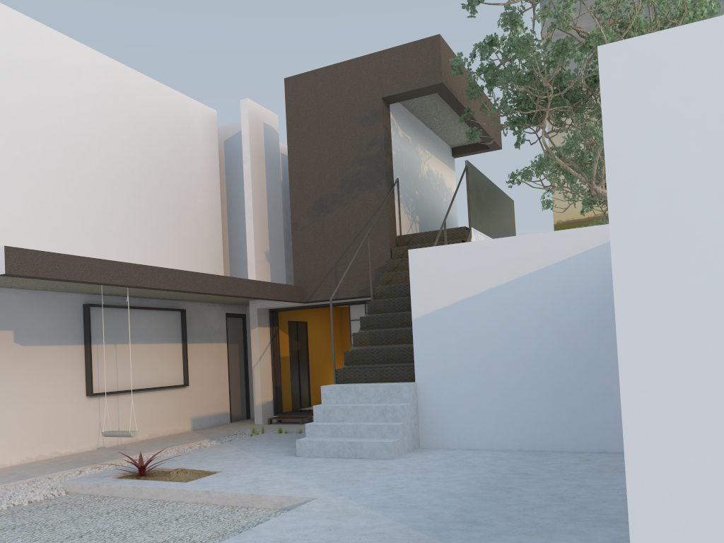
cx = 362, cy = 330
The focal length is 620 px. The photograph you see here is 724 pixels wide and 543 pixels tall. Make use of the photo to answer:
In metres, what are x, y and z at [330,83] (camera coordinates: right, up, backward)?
(-0.51, 3.96, -10.02)

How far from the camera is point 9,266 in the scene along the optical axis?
5682 mm

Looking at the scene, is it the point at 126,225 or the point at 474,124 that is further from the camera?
the point at 474,124

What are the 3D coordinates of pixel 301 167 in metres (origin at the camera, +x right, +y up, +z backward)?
(-0.99, 2.67, -10.25)

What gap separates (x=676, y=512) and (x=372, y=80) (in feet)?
28.7

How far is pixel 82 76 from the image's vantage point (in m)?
8.94

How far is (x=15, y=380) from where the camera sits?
25.4 ft

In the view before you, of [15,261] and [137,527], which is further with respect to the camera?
[15,261]

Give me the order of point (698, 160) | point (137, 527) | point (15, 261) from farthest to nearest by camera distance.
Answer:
point (15, 261) → point (137, 527) → point (698, 160)

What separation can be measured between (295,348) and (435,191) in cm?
400

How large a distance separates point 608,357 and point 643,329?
4059 millimetres

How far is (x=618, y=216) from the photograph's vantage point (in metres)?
2.39

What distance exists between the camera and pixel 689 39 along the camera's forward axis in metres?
2.29

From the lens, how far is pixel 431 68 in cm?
926

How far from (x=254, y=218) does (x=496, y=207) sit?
429 centimetres

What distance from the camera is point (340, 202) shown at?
9929 millimetres

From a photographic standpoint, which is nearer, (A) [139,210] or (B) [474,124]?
(A) [139,210]

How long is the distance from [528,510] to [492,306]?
294 centimetres

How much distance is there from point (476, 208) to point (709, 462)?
26.1 feet

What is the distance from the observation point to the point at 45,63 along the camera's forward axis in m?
8.41

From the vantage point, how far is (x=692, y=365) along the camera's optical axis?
2.27 meters

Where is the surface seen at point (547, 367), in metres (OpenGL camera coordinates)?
(1.91, -0.38, -6.41)

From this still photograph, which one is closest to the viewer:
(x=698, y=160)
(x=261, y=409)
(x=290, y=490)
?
(x=698, y=160)
